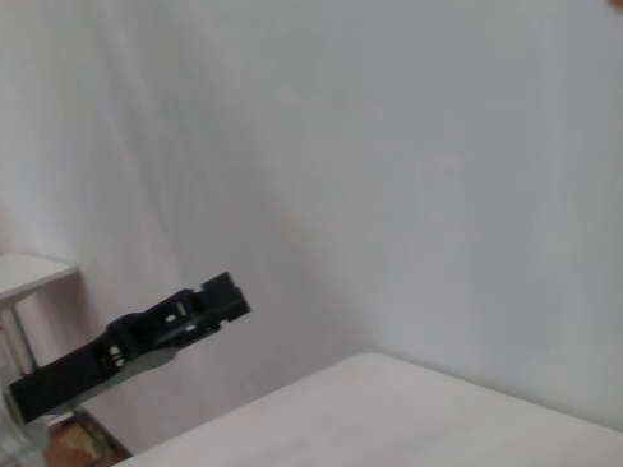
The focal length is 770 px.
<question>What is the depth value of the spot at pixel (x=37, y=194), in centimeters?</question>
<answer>190 centimeters</answer>
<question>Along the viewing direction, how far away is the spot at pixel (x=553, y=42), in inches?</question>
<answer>23 inches</answer>
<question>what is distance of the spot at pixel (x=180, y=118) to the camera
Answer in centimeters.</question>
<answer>111 centimeters</answer>
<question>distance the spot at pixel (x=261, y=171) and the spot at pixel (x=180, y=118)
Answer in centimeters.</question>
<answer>20 centimeters</answer>
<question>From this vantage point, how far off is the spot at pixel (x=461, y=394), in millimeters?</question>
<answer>769 millimeters</answer>
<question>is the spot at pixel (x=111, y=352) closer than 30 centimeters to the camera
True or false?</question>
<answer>false</answer>
